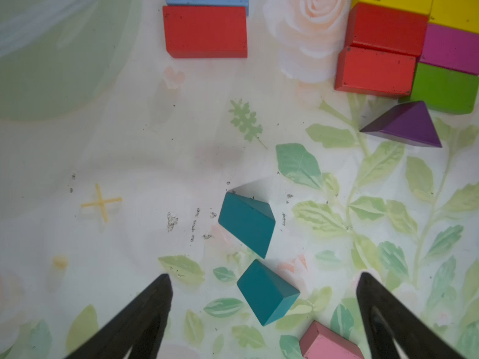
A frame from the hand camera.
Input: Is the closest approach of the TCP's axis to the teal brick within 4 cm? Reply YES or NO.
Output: NO
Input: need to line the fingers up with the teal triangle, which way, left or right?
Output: Left
